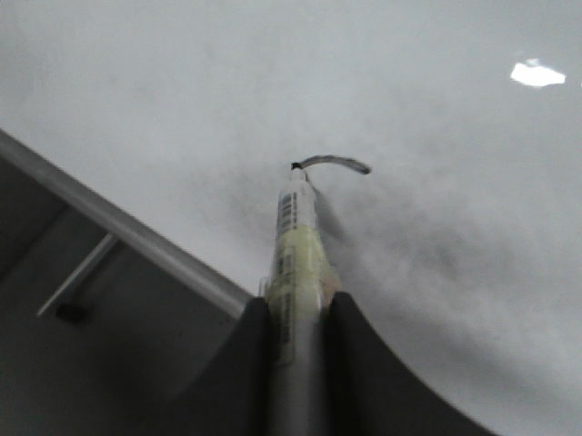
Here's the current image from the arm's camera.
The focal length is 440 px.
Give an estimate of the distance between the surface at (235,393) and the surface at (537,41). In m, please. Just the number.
0.129
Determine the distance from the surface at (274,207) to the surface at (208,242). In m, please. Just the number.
0.052
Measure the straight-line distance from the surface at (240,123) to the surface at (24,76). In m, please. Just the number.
0.169
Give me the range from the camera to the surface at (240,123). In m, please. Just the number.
0.204
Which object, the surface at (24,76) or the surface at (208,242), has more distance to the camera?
surface at (24,76)
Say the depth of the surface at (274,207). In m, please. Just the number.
0.210
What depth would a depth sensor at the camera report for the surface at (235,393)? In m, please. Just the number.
0.073
